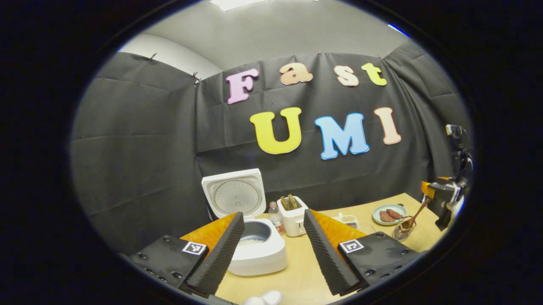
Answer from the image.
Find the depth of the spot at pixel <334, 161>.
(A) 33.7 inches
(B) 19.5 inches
A
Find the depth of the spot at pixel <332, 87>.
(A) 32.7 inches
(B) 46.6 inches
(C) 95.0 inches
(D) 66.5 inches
A
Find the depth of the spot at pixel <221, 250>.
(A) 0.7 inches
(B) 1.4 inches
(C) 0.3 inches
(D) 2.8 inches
D
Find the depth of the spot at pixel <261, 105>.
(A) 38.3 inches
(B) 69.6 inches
A
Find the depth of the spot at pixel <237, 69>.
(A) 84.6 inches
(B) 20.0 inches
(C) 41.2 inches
C
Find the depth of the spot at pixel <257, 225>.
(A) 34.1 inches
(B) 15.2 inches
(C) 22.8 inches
C
